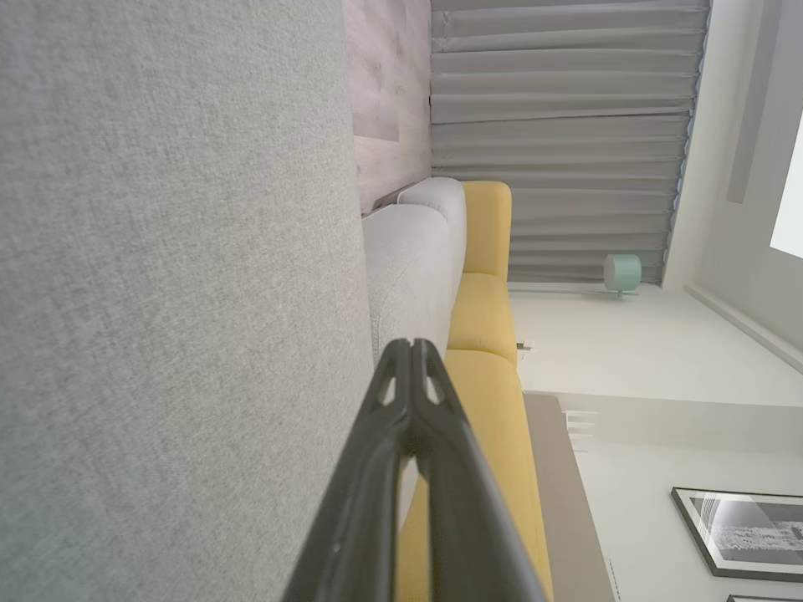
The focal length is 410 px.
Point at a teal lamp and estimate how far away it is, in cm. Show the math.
Location: (621, 264)
Edge pixels: (622, 254), (622, 297)
Span in the image = 297 − 254 = 43 px
Actual span ≈ 32.1 cm
Distance = focal length × actual span ÷ span in the image = 410 × 32.1 ÷ 43 = 306.1 cm
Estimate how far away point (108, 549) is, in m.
0.12
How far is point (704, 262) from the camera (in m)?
3.10
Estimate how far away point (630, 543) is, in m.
1.42
